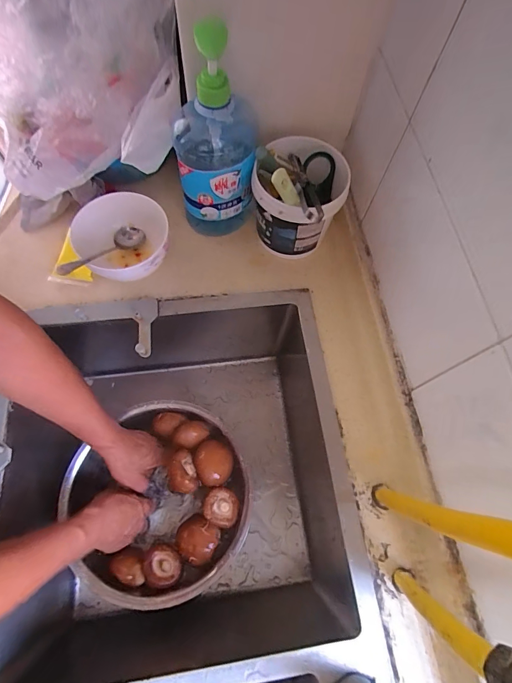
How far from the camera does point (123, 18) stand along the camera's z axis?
437mm

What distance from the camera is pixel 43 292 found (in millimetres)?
508

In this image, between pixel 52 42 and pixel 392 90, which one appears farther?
pixel 52 42

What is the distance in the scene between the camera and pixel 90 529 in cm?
42.2

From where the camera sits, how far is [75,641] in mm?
484

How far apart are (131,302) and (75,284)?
87 millimetres

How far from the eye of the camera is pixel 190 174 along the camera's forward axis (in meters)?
0.46

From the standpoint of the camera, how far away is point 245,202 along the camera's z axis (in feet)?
1.69

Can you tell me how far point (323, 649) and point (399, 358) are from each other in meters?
0.33

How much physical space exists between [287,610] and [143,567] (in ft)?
0.73

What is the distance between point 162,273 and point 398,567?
48.5 centimetres

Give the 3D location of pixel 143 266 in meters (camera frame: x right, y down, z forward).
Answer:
(-0.147, -0.098, 0.465)

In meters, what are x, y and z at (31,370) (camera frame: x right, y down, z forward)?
(-0.234, 0.030, 0.371)

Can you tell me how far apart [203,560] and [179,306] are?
0.36m

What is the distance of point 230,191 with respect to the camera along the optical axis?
48.2cm

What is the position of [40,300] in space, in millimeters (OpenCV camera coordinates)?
(-306, -59, 505)

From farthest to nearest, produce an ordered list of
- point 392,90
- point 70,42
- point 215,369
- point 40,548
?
point 215,369
point 70,42
point 392,90
point 40,548

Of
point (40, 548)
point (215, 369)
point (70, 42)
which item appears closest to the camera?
point (40, 548)

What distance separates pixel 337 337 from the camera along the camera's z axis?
501 millimetres

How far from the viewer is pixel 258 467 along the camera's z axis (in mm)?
619

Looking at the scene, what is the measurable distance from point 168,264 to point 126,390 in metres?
0.27

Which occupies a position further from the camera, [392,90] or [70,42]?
[70,42]
